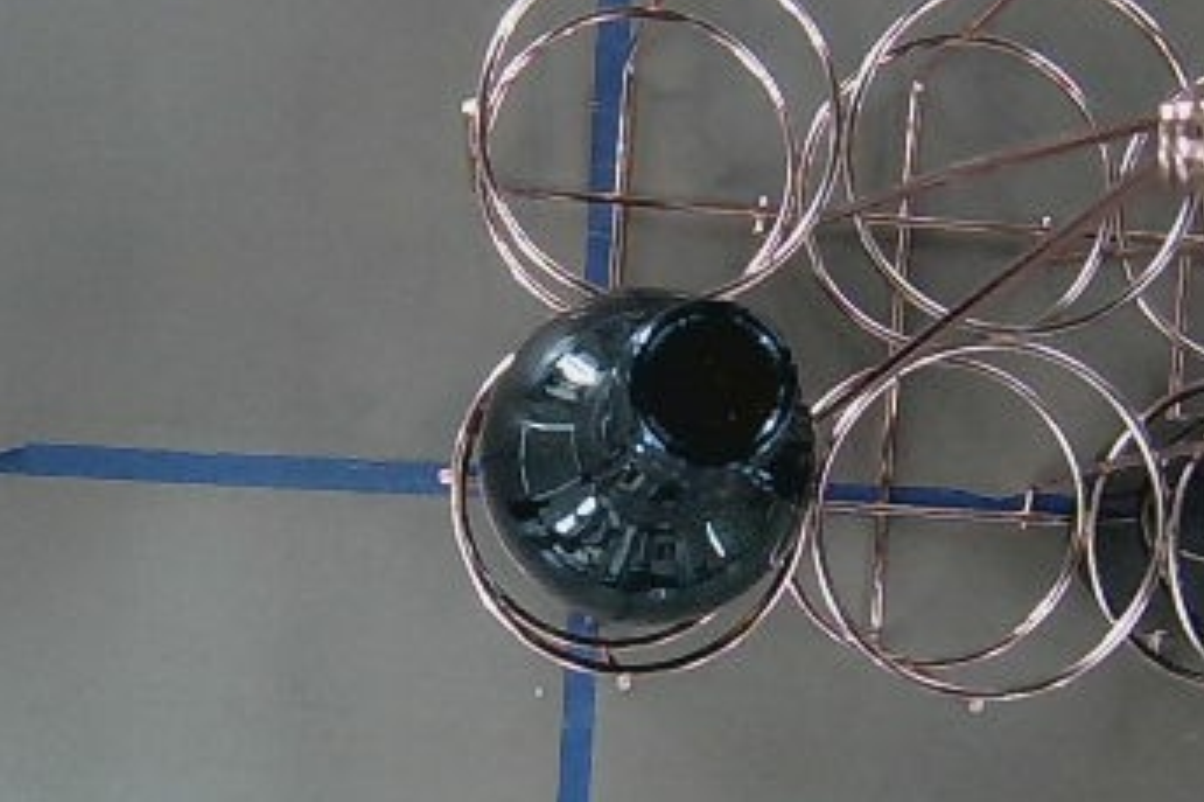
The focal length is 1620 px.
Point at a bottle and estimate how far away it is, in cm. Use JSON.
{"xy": [649, 446], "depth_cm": 24.4}
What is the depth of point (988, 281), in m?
0.50
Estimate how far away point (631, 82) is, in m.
0.49
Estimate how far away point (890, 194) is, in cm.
49.7
